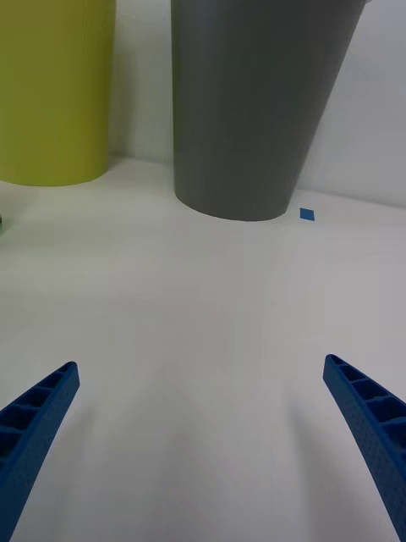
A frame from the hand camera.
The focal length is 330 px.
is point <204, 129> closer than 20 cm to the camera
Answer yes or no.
no

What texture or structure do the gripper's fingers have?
The blue fingers have a ribbed structure, with crosspieces and hollow gaps between them.

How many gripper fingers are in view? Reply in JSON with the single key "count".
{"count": 2}

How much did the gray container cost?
The photo doesn't show what the gray container cost, so I can't tell.

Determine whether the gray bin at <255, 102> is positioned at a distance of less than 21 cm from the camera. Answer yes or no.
no

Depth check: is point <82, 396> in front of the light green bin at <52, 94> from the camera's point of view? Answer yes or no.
yes

